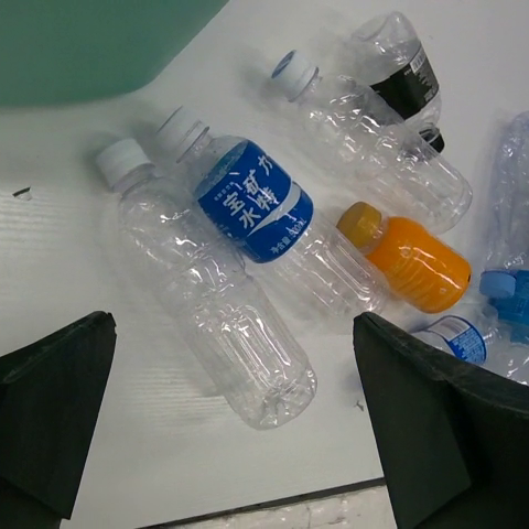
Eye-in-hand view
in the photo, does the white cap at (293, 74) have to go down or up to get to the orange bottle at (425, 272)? down
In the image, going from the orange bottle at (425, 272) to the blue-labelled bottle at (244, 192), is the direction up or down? up
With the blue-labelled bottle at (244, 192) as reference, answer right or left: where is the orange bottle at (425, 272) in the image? right
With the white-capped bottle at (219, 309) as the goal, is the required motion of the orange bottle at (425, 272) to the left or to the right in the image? left
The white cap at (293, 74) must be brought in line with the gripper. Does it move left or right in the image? left
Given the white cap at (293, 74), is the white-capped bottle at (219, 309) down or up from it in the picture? down
